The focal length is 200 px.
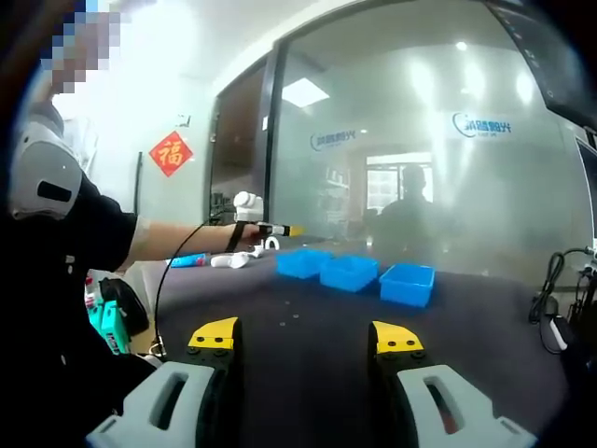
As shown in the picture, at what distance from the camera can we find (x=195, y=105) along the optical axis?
1.43m

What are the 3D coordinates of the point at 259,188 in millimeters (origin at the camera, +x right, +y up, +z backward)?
(-277, 238, -1075)

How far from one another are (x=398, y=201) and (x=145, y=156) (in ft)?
6.33

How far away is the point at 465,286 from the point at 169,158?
2.12 m

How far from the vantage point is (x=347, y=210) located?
0.80 m

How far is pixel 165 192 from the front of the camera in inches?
55.13

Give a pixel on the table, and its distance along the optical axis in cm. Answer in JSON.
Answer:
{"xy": [308, 373], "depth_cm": 18.8}

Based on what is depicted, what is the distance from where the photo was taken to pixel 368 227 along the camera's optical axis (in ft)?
2.44

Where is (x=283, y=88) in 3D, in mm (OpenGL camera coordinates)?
(-162, 888, -998)

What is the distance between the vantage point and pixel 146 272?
473 millimetres

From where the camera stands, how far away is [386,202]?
0.69 metres

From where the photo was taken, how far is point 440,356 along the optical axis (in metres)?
0.18

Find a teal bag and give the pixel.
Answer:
(112, 322)

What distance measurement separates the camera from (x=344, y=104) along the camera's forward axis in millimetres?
757

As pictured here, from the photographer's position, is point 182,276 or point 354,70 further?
point 354,70

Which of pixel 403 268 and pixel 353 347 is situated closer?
pixel 353 347

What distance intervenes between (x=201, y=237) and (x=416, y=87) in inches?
35.41

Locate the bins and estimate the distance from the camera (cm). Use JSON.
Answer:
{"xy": [348, 273], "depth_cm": 45.6}

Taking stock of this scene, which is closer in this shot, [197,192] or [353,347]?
[353,347]

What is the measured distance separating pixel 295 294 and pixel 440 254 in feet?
1.67
